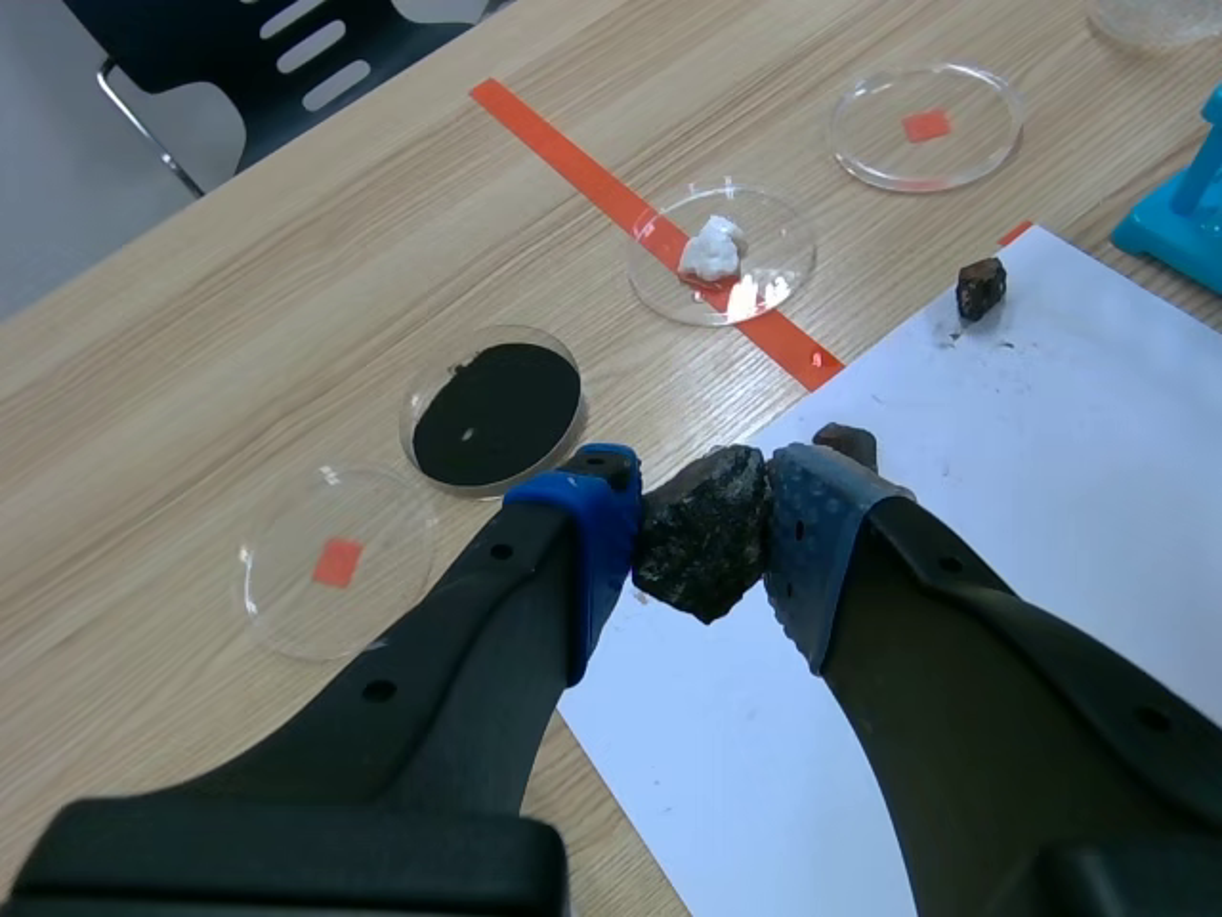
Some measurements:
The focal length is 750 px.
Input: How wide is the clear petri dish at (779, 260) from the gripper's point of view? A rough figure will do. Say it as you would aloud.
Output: Nine centimetres
